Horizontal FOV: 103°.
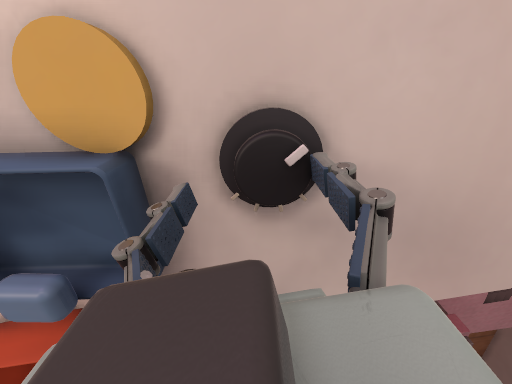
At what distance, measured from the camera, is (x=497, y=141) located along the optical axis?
0.689ft

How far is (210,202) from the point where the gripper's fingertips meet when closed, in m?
0.081

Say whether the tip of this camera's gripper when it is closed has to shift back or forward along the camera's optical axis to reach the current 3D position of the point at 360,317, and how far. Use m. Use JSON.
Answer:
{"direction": "back", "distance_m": 0.131}

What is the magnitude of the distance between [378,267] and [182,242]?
235 millimetres

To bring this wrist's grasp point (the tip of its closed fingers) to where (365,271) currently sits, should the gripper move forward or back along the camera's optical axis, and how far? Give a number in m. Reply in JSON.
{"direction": "back", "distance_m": 0.103}

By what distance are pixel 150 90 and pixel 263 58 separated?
0.333 ft

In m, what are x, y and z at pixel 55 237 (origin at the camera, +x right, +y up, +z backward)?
(-0.242, -0.055, -0.247)

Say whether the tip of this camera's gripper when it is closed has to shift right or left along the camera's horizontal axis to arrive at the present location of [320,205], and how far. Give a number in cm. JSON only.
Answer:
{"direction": "right", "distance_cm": 8.0}

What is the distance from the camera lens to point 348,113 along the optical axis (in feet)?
0.635

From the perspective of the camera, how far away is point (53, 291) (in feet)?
0.638

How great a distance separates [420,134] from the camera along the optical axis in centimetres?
20.5

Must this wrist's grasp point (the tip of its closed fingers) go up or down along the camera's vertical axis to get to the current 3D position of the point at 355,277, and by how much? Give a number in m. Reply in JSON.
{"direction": "down", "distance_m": 0.033}

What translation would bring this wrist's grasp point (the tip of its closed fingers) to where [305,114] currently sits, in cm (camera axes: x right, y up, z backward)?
(5.1, 6.9, -2.1)

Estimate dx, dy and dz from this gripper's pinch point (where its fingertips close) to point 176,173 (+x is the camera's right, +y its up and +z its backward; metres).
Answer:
(-0.080, 0.015, -0.045)

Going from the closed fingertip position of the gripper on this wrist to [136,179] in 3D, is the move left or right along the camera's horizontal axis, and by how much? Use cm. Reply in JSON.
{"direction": "left", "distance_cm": 11.6}

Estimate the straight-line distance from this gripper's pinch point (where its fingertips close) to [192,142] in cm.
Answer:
8.0

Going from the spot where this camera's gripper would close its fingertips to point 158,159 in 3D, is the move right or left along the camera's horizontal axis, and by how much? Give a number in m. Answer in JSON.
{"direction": "left", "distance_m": 0.095}

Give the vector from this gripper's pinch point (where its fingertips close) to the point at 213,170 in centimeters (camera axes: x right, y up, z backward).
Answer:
(-4.0, 1.9, -4.5)

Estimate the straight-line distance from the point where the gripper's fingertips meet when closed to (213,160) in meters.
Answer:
0.063

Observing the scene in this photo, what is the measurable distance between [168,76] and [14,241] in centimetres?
27.9
